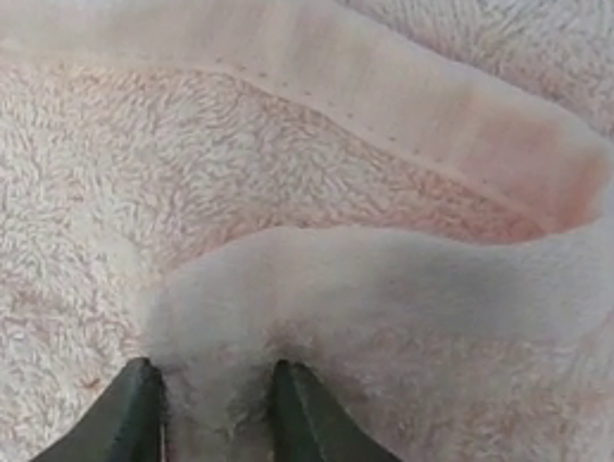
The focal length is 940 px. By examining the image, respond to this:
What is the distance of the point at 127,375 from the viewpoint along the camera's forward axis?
0.440 ft

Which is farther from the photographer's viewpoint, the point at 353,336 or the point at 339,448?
the point at 353,336

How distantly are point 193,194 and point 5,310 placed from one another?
0.127 ft

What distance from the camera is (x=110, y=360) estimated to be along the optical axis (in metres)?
0.15

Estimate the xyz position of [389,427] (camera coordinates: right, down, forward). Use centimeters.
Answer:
(1.2, 3.0, 14.2)

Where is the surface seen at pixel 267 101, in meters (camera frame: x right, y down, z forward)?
(-0.006, -0.019, 0.141)

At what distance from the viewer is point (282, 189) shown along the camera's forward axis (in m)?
0.14

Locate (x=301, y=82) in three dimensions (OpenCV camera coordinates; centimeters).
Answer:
(-0.1, -2.2, 14.0)

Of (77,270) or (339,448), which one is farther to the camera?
(77,270)

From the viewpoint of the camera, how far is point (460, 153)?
0.451ft

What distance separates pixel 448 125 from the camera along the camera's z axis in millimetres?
137

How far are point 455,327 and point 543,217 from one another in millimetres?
20

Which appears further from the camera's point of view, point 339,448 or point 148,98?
point 148,98

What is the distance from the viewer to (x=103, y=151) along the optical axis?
0.14 metres

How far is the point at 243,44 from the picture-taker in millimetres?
139

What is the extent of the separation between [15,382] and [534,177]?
89 mm

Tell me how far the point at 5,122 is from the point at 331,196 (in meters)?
0.05

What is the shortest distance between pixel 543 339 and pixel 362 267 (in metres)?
0.03

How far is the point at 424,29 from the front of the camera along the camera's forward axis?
137mm

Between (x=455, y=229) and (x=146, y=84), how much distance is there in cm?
5.2

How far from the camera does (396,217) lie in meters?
0.14
